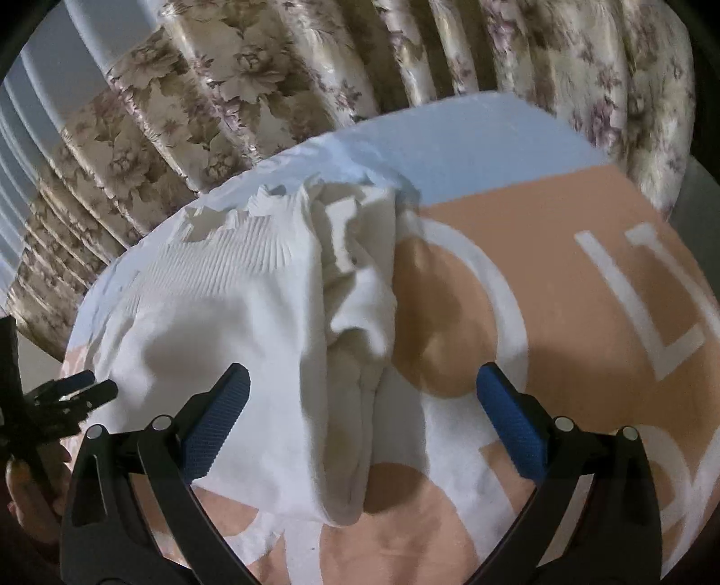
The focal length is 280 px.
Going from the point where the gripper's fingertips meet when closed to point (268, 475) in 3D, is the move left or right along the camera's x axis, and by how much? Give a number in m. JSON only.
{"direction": "left", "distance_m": 0.050}

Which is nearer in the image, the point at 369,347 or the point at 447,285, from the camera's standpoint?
the point at 369,347

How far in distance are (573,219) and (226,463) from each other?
28.0 cm

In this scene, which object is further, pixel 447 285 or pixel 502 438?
pixel 447 285

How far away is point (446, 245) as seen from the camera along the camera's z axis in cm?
17.6

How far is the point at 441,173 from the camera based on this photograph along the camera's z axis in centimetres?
22.2

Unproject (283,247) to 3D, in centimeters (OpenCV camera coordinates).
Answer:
(-5.8, -3.1, 20.4)

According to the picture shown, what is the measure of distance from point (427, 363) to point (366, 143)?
26.1cm

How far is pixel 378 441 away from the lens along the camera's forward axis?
121mm

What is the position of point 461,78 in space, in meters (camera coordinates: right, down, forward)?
(0.185, -0.383, 0.378)

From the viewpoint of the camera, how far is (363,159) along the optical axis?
0.891ft

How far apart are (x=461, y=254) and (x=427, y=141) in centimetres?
16.1

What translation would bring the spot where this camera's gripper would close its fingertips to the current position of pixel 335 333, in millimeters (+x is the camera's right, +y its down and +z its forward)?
(-13, -15, 2)

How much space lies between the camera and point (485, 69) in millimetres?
372

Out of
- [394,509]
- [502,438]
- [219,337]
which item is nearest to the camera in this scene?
[502,438]

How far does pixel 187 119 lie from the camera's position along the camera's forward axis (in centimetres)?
47.1

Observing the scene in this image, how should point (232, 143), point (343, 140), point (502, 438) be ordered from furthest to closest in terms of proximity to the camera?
point (232, 143), point (343, 140), point (502, 438)

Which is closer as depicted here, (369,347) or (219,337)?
(369,347)

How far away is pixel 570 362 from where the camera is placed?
0.107 meters

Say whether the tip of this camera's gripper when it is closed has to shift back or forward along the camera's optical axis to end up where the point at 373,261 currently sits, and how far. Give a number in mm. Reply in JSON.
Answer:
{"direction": "forward", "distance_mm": 33}

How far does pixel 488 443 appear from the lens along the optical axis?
0.334ft

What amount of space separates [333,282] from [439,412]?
88 millimetres

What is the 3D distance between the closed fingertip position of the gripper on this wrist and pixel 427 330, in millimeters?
42

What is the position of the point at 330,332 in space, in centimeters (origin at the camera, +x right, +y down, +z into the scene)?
(-1.5, 2.1, 13.2)

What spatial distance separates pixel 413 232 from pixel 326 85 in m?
0.407

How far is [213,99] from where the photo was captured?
15.04 inches

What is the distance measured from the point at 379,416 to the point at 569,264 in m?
0.142
